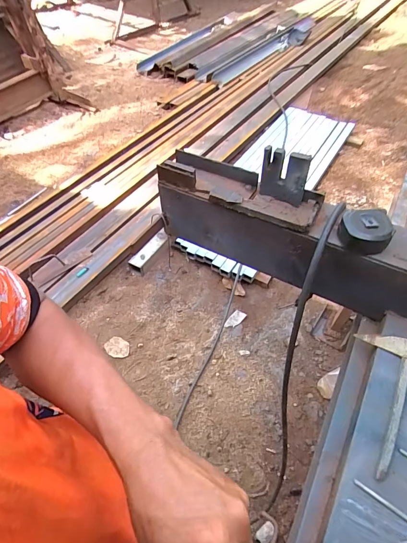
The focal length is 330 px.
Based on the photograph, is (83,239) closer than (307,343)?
No

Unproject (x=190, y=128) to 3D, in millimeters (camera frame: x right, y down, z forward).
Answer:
(-102, -1149, 2674)

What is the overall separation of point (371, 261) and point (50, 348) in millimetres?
544

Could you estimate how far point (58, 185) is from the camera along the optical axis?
221.5 cm

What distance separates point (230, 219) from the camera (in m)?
0.710

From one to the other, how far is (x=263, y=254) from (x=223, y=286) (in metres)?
1.034

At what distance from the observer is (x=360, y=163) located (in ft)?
8.505

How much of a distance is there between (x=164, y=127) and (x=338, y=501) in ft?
8.736

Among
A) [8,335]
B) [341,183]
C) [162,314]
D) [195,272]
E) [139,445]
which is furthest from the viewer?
[341,183]

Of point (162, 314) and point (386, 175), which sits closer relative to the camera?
point (162, 314)

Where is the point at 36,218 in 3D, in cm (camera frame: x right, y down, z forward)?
(-102.1, -32.1, 202.9)

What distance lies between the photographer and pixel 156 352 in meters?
1.492

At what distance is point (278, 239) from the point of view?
683 mm

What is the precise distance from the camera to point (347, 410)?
1.950 ft

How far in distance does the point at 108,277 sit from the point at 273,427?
1.073 m

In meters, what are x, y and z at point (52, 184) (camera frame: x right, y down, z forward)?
(-1.026, -0.587, 2.249)

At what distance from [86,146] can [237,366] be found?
201.5 cm

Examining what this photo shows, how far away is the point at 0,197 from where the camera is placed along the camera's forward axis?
7.058 feet

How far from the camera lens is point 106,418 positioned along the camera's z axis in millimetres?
281

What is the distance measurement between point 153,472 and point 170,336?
4.378 feet

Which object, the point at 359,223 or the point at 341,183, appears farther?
the point at 341,183

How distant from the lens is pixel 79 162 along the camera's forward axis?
2.404 metres

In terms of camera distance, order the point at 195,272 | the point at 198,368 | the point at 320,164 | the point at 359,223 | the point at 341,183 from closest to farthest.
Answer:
1. the point at 359,223
2. the point at 198,368
3. the point at 195,272
4. the point at 341,183
5. the point at 320,164
